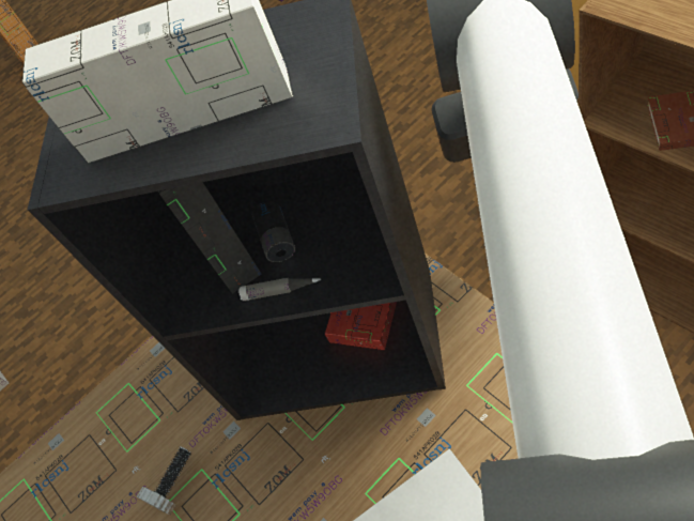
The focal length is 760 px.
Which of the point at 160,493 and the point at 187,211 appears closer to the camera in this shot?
the point at 187,211

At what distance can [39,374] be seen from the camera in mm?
2316

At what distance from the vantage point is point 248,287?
80.8 cm

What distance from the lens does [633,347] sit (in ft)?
1.200

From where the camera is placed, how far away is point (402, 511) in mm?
904

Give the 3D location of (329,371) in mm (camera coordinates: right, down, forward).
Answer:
(-23, 147, 1016)

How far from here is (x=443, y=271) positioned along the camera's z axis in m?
1.066

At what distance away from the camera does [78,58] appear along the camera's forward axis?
1.849ft

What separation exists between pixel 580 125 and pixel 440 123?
31.3 cm

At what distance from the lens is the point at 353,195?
2.823ft

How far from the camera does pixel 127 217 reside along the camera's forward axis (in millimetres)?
786

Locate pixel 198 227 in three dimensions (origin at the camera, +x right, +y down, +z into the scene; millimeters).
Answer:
(-142, -32, 733)

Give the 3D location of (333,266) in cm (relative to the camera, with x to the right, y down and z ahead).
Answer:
(-1.5, 0.7, 81.5)

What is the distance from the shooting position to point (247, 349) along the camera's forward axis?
1065 millimetres

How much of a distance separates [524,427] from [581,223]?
0.414 feet

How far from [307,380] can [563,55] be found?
0.552 m

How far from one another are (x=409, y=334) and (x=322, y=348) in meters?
0.119

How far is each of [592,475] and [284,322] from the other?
78.5 cm

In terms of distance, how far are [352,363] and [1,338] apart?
1.790 metres
